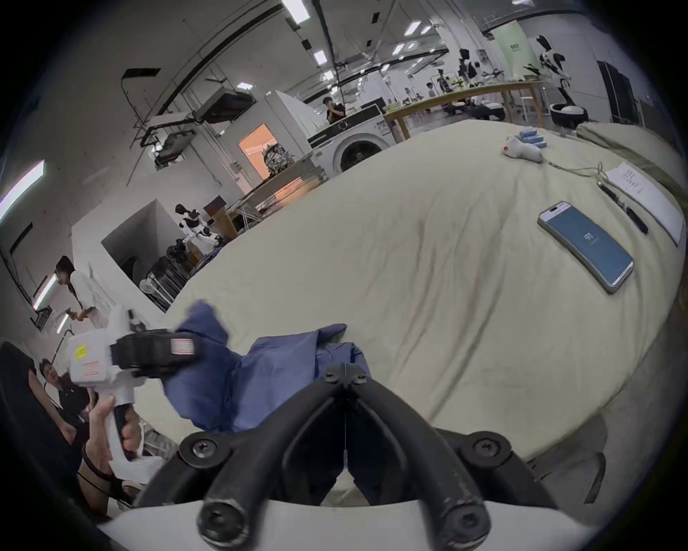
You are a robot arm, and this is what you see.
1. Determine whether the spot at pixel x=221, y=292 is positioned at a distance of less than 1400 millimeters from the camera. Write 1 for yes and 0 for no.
1
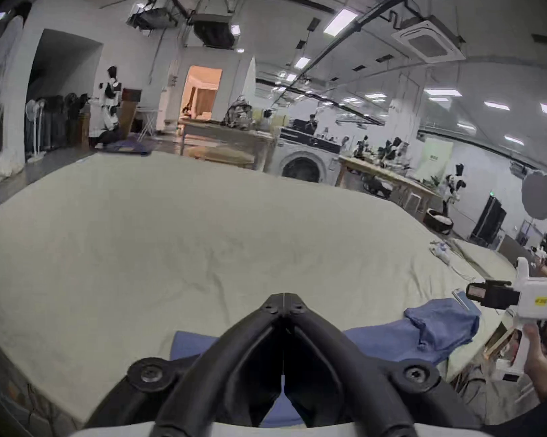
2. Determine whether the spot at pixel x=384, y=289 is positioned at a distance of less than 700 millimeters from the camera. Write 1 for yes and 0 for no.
1
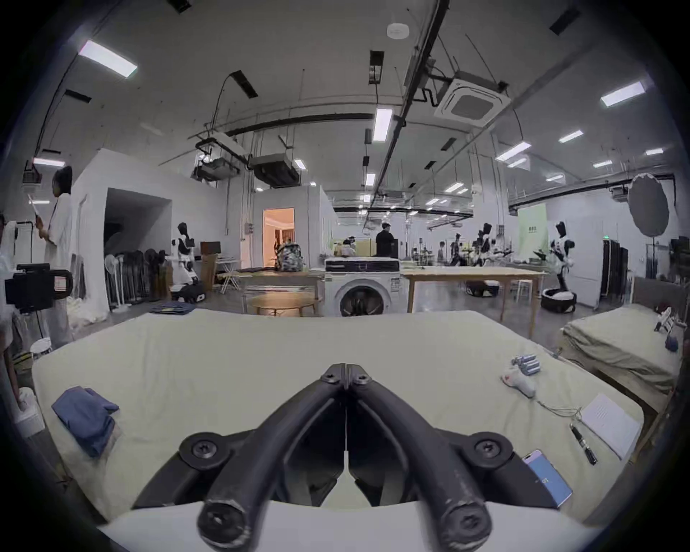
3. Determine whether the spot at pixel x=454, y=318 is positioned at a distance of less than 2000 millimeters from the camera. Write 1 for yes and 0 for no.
1
